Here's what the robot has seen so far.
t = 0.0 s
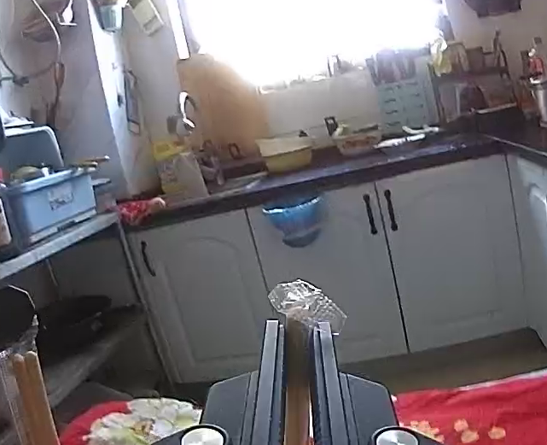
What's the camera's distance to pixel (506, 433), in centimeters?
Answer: That's 44.1 cm.
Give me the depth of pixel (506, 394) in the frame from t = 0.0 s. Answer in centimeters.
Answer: About 49.4 cm.
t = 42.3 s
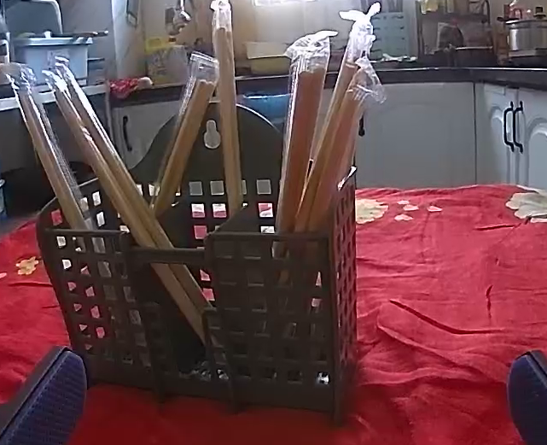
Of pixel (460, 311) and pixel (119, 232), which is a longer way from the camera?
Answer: Pixel (460, 311).
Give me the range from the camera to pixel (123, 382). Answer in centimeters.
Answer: Maybe 31.0 cm.
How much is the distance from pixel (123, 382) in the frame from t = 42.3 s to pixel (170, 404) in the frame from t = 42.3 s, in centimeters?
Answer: It comes to 4.1 cm.
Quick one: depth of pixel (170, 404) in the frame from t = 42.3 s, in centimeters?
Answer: I'd say 28.7 cm.
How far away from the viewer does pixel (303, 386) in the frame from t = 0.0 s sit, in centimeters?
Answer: Pixel (303, 386) in the frame from t = 0.0 s sits about 11.1 cm away.
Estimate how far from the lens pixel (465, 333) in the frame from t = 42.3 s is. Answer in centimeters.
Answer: Approximately 31.1 cm.
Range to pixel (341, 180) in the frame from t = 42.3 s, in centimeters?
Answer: 22.8 cm from the camera.
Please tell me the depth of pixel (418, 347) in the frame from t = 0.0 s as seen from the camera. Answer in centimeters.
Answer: Estimated at 165.2 cm.
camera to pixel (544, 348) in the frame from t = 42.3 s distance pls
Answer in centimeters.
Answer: Looks like 27.3 cm.
